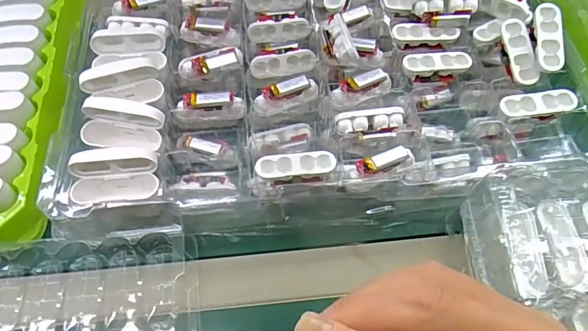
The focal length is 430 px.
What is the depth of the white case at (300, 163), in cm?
34.8
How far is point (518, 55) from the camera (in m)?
0.38
